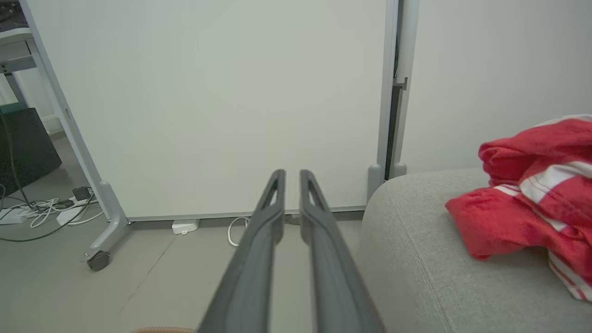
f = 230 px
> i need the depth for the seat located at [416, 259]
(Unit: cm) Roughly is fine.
29 cm
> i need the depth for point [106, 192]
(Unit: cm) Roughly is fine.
80 cm
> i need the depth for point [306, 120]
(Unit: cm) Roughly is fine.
67 cm
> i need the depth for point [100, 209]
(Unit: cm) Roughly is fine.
107 cm
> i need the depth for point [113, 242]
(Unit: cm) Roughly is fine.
85 cm
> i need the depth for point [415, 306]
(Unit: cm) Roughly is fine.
25 cm
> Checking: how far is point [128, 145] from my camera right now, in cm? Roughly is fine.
73 cm
